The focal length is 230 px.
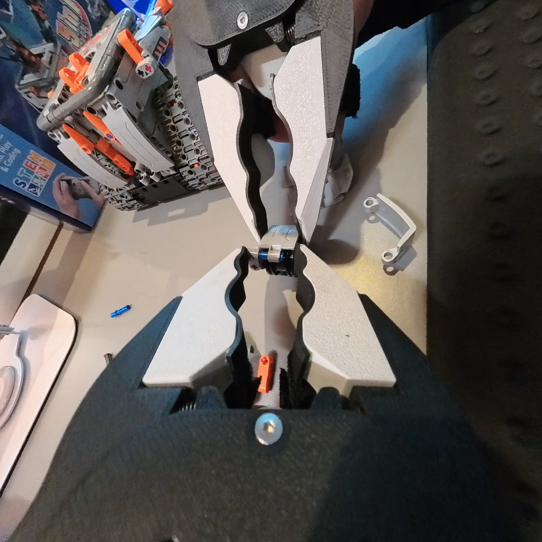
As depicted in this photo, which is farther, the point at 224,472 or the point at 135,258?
the point at 135,258

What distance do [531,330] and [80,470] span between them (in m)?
0.159

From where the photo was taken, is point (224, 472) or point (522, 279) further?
point (522, 279)

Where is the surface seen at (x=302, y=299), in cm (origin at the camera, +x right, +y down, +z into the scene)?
(1.5, 1.3, 10.6)

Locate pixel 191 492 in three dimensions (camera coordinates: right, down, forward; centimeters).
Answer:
(-1.4, 4.0, 4.1)

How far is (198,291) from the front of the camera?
95 millimetres

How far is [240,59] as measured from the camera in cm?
12.3

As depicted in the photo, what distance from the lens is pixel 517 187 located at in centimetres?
11.5

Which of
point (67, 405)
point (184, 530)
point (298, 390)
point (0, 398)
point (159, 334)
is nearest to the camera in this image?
point (184, 530)

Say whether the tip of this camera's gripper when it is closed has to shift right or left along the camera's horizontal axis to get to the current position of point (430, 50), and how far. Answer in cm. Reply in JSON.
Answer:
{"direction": "right", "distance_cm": 12.3}

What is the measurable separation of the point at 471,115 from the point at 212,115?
15.5 cm

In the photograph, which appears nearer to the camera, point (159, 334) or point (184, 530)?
point (184, 530)

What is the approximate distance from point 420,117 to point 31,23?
426 mm

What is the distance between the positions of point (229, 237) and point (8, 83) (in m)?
0.297

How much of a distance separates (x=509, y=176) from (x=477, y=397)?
4.39 inches

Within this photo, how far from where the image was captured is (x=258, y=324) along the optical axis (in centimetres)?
17.3

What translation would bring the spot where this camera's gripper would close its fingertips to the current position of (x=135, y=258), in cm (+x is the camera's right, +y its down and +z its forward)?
(-15.8, 0.1, 11.3)

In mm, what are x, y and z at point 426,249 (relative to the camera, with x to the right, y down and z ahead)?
(97, -14, 142)

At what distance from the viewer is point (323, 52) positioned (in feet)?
0.335

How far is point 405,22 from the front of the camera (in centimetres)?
17.6

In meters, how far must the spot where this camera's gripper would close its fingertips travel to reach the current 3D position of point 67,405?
0.268

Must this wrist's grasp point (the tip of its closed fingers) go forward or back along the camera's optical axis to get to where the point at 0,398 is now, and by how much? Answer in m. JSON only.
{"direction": "forward", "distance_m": 0.111}

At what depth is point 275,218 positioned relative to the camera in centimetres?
19.9

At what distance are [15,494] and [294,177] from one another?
384 millimetres

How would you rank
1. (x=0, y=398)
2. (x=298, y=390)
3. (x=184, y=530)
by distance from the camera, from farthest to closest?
(x=0, y=398) → (x=298, y=390) → (x=184, y=530)

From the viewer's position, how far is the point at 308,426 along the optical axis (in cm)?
4.9

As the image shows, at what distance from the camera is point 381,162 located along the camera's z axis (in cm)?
17.4
